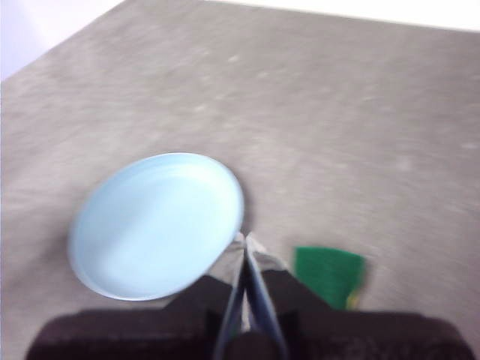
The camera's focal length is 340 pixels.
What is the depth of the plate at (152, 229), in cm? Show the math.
Real size ~ 20.0 cm
Edges: (92, 289), (218, 162)
Apparent size = sqrt((218 - 92)**2 + (289 - 162)**2) = 179 px
Depth = focal length * real size / apparent size = 340 * 20.0 / 179 = 38.0 cm
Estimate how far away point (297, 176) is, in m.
0.43
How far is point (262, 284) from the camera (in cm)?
9.2
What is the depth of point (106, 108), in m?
0.59
